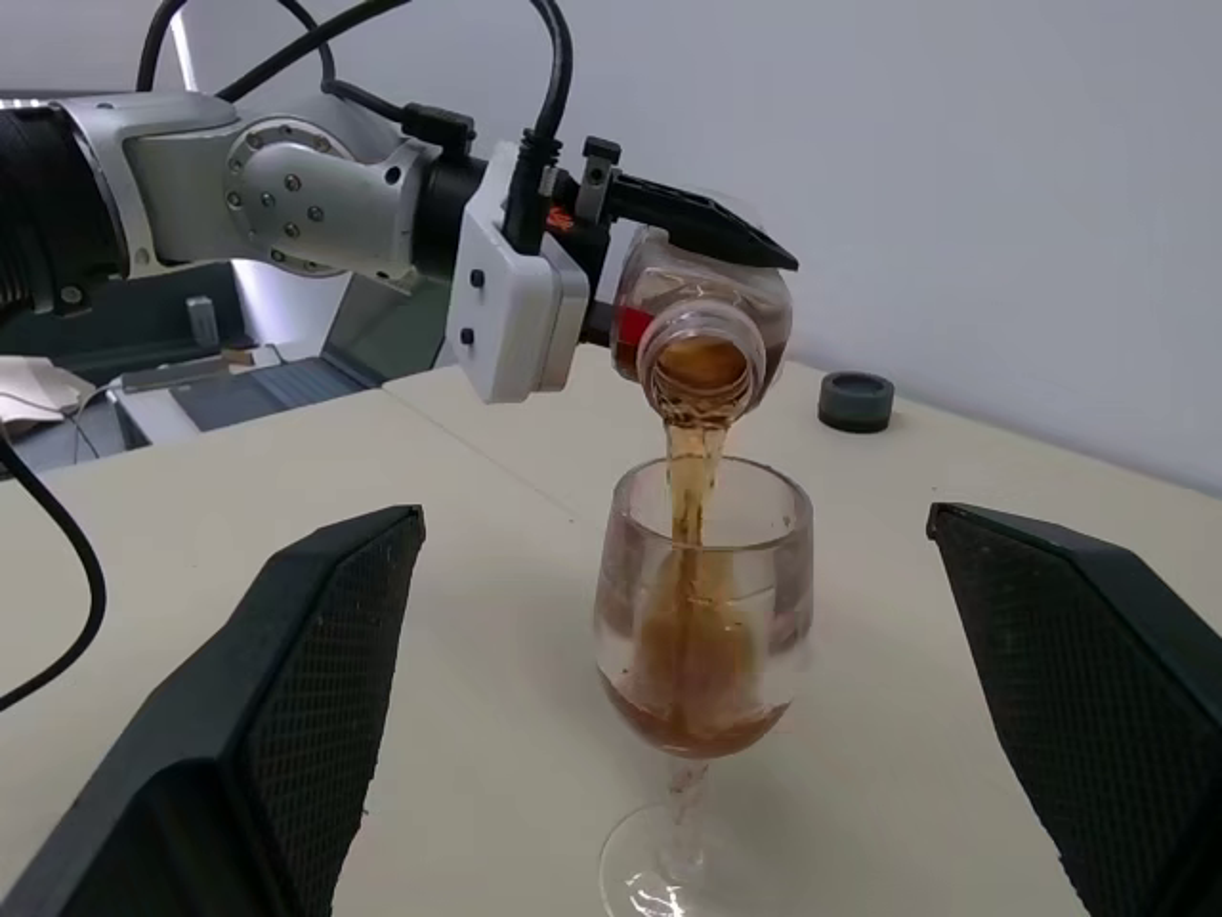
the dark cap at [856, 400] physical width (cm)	5.9
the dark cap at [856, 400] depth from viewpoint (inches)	24.8
